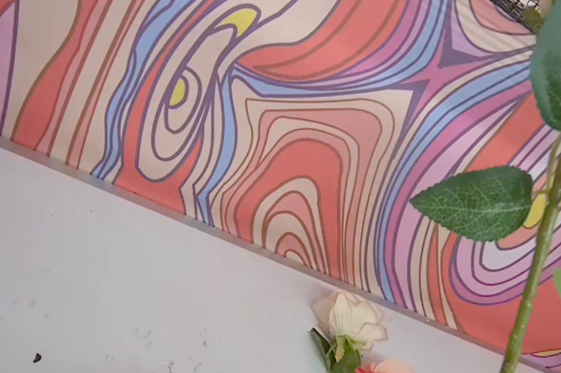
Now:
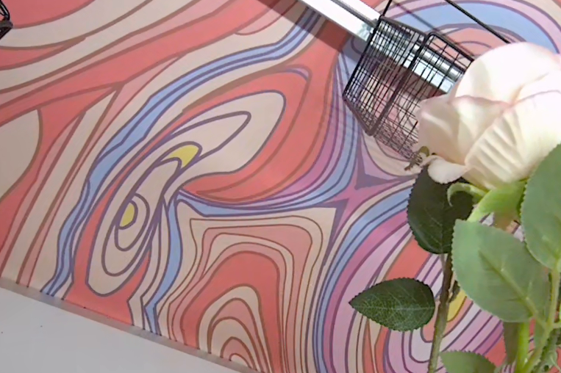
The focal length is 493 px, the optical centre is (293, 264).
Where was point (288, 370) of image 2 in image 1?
[346, 270]
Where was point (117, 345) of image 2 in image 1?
[168, 234]
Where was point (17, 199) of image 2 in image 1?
[60, 70]
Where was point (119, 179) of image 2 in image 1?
[168, 49]
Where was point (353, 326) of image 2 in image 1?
[419, 229]
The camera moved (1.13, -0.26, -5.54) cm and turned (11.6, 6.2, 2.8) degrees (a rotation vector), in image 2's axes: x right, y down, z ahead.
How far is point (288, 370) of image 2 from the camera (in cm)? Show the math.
Match in image 1: (346, 270)
Lens distortion: small, but non-square pixels can throw off triangulation
Depth ≈ 76.4 cm
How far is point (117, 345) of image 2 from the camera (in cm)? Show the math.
Match in image 1: (168, 234)
Lens distortion: small
With the camera's turn undone = (168, 234) rotated by (-11.6, -6.2, -2.8) degrees = (109, 343)
Shift in x = 109 - 117 = -8 px, too small to triangulate
Depth ≈ 62.7 cm
